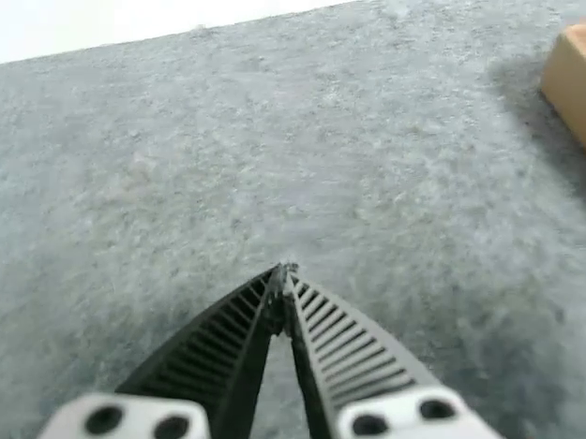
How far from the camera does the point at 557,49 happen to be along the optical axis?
0.791ft

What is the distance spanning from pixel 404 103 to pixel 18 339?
10.23 inches

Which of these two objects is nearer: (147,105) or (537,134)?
(537,134)

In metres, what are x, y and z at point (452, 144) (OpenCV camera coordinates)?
(0.095, -0.045, 0.253)

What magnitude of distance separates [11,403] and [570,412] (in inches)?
9.41

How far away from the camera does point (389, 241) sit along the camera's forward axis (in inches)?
8.62

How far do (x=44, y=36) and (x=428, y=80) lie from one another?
0.311 metres

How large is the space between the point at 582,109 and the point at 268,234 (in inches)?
7.29

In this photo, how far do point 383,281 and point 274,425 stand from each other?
0.082 m

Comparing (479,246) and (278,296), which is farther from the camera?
(479,246)

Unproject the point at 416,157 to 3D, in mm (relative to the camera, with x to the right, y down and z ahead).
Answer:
(73, -37, 250)

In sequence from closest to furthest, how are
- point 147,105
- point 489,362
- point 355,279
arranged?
point 489,362 → point 355,279 → point 147,105

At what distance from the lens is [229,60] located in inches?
13.01

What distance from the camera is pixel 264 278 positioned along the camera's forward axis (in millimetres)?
130

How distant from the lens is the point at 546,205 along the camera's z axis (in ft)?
0.722

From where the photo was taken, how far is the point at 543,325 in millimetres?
184

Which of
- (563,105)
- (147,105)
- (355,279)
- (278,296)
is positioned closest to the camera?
(278,296)

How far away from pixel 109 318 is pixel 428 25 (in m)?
0.301

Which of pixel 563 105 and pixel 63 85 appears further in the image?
pixel 63 85

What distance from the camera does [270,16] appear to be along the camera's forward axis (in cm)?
35.9

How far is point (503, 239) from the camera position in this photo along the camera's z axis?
0.212 meters

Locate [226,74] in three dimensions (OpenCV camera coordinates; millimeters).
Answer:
(-50, -110, 320)

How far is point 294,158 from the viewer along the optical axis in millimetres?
261
